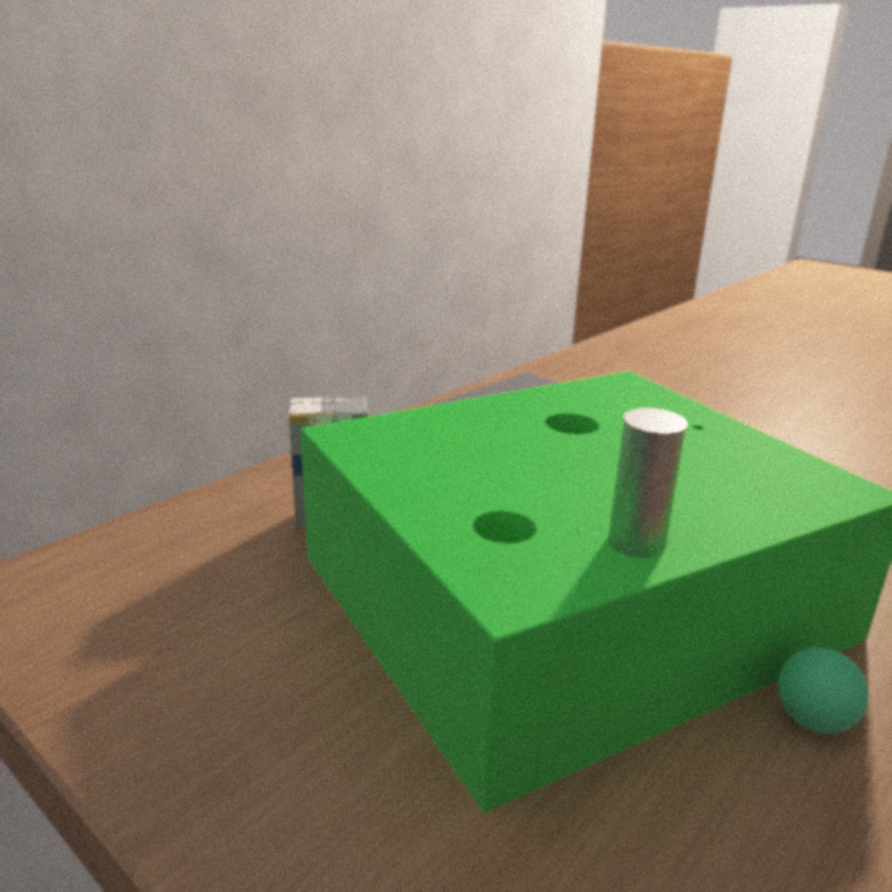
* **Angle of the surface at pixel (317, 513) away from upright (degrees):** 0
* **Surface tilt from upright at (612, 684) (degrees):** 0
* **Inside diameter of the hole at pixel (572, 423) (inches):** 0.9
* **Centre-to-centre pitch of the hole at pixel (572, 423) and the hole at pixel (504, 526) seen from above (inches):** 3.6
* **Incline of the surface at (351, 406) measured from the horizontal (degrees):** 2
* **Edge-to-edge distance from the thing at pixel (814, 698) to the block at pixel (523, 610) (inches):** 0.2
